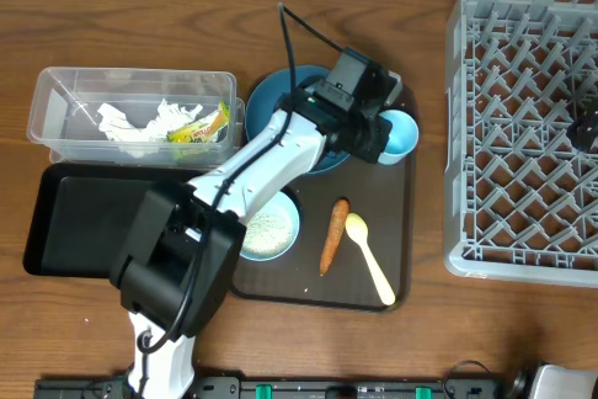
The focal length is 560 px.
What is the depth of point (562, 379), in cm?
62.3
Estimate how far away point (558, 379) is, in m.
0.634
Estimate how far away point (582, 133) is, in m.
0.662
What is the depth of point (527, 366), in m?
0.730
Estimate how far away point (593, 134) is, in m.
0.660
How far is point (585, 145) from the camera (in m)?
0.663
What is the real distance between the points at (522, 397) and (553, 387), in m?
0.077
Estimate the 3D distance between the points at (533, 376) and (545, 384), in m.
0.039
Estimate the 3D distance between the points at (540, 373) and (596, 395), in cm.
19.3
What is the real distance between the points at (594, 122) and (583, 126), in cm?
1.2
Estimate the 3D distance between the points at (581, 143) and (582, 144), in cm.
0.2
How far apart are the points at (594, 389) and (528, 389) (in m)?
0.213
